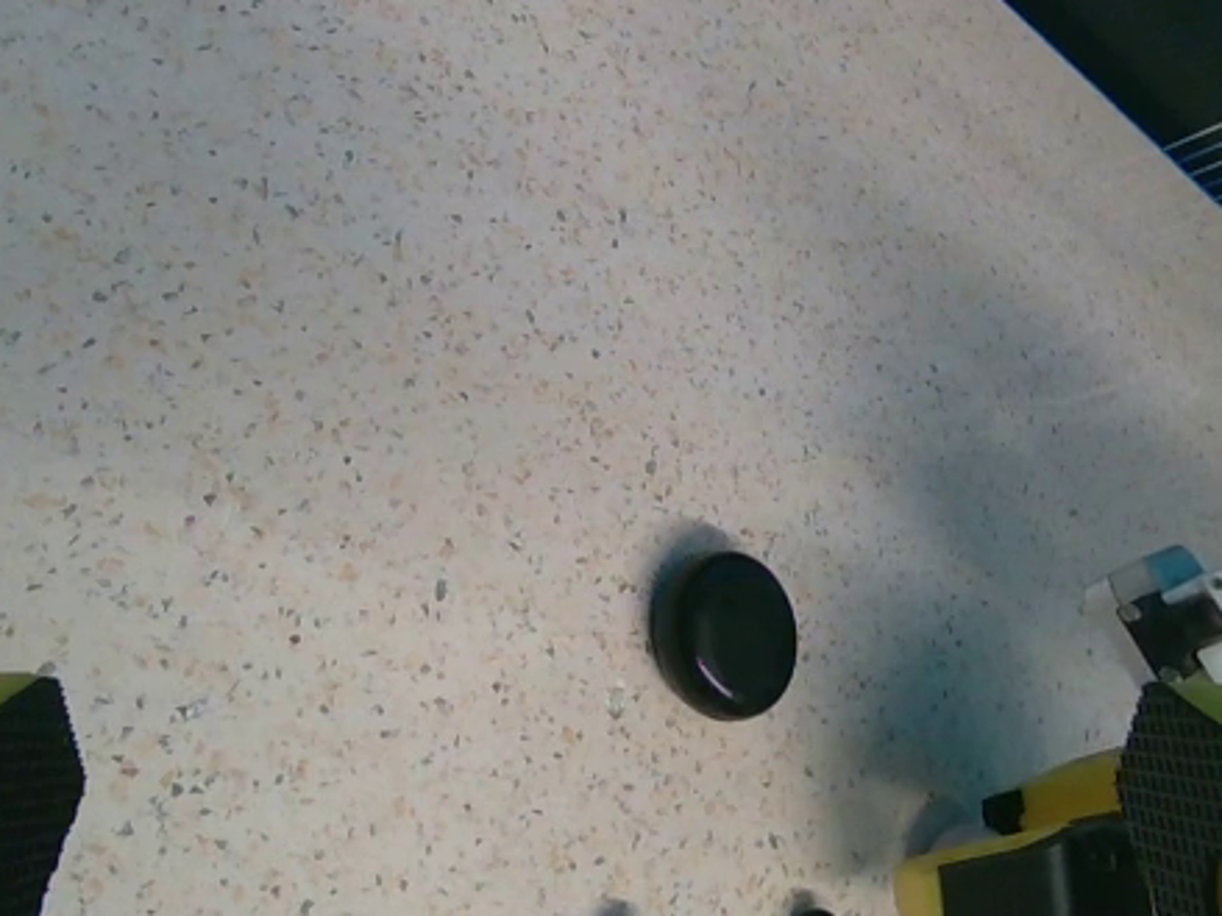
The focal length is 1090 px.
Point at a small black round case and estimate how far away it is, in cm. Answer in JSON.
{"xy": [719, 633], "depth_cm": 31.1}
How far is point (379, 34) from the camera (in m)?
0.319
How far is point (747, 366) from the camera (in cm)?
38.0
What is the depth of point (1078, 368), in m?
0.533
